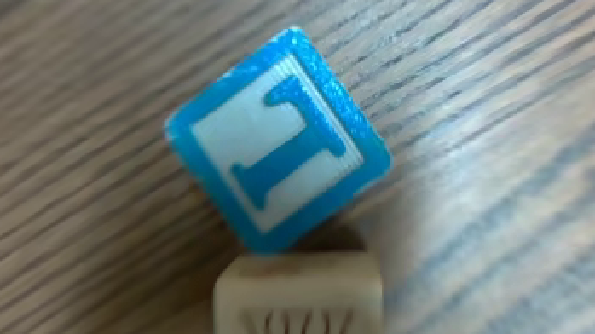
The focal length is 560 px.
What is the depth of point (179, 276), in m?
0.13
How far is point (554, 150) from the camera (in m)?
0.12
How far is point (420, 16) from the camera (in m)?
0.12
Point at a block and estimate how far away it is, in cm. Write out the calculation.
Position in the image: (277, 142)
Edge pixels: (226, 73), (330, 214)
Apparent size = sqrt((330 - 226)^2 + (214 - 73)^2) = 175 px
Actual size: about 3.0 cm
Distance from the camera = focal length * actual size / apparent size = 560 * 3.0 / 175 = 9.6 cm
